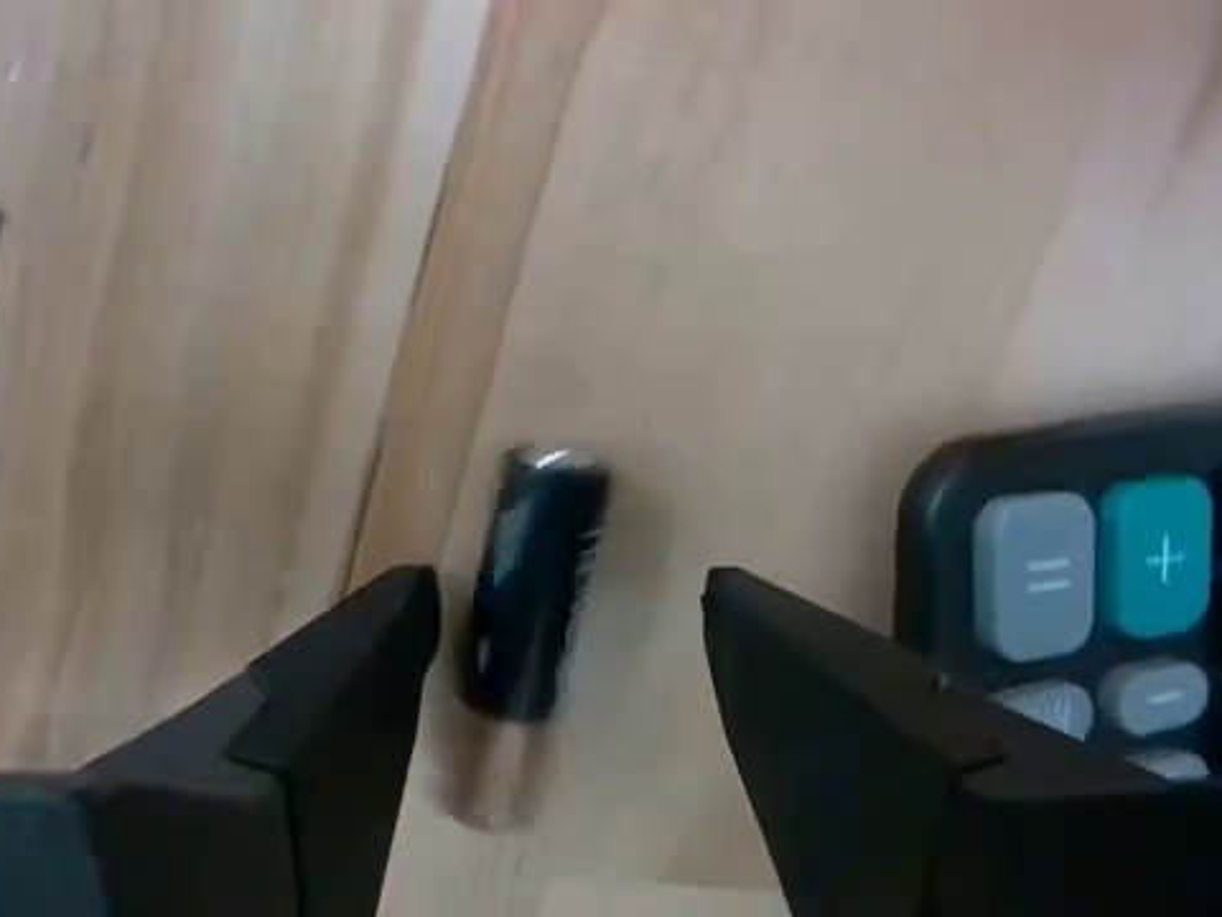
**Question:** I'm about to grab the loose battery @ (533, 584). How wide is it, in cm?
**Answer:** ~1.3cm.

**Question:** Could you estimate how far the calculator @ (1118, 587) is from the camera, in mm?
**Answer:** ~111mm.

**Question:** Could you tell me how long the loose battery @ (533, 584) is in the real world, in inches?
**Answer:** ~1.4in.

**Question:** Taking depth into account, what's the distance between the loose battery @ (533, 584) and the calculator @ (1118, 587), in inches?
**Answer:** ~3.2in.

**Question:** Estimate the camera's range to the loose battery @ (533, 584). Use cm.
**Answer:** ~10.2cm.

